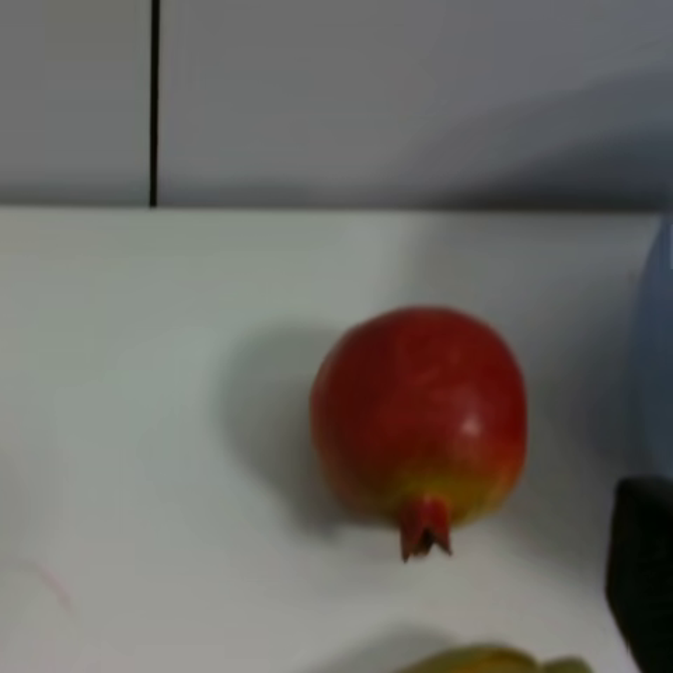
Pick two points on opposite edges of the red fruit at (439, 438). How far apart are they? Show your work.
Real size ≈ 6.6 cm
Edges: (340, 339), (503, 501)
Size in pixels = √((503 - 340)² + (501 - 339)²) = 230 px
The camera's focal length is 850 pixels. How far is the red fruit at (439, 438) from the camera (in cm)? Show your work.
Depth = focal length × real size / size in pixels = 850 × 6.6 / 230 = 24.4 cm
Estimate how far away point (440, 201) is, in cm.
38.0
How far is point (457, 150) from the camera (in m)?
0.356
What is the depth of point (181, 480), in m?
0.278
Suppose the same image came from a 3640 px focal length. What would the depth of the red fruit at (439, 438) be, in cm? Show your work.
Depth = focal length × real size / size in pixels = 3640 × 6.6 / 230 = 104.5 cm
